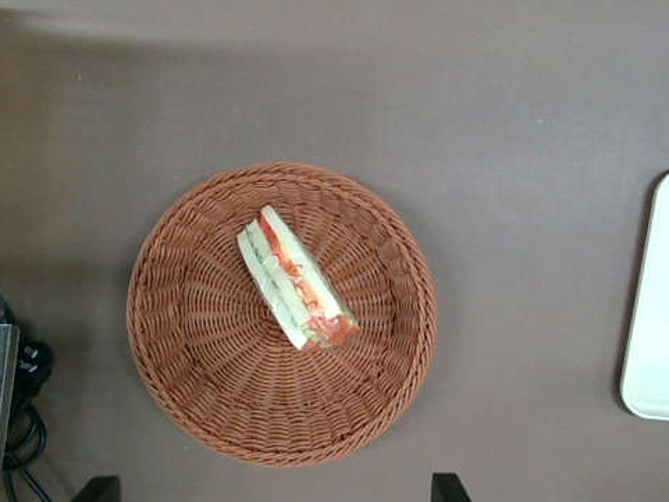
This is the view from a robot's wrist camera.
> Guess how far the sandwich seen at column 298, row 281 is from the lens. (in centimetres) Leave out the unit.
45.4
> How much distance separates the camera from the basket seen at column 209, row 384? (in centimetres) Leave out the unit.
56.0
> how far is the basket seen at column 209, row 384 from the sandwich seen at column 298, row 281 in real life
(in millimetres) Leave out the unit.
185
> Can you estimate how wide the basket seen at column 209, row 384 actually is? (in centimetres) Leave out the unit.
29.1
